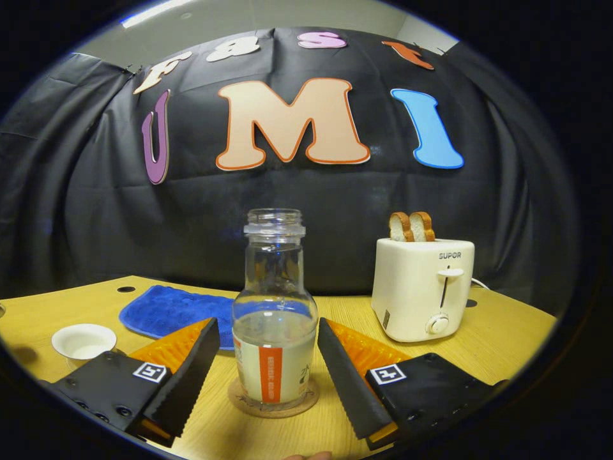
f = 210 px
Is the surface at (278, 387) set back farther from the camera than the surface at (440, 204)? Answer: No.
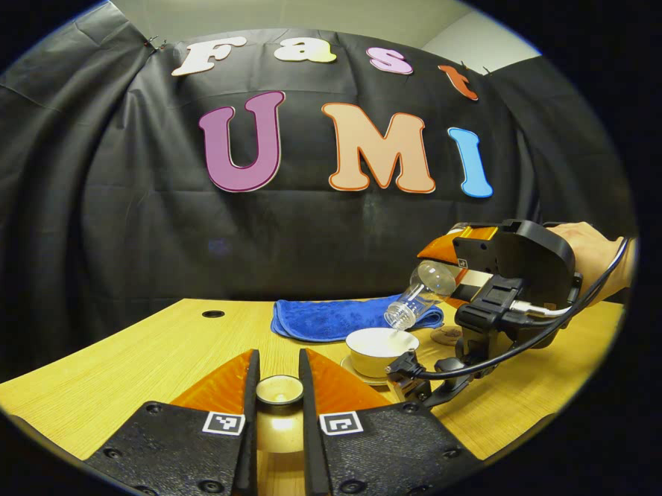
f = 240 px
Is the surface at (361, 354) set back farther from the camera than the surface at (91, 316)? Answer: No.
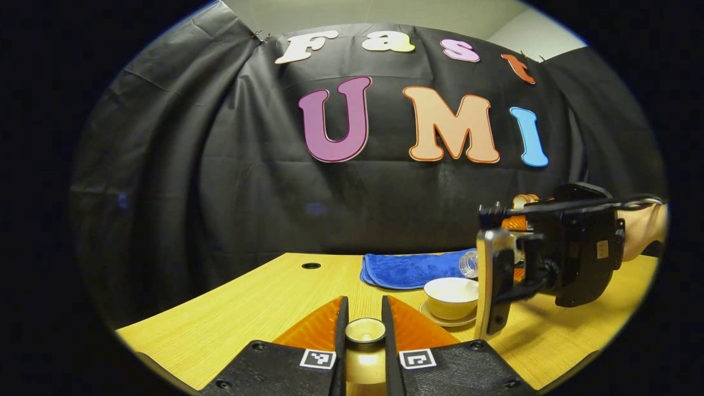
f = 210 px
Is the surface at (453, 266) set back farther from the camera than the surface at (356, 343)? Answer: Yes.
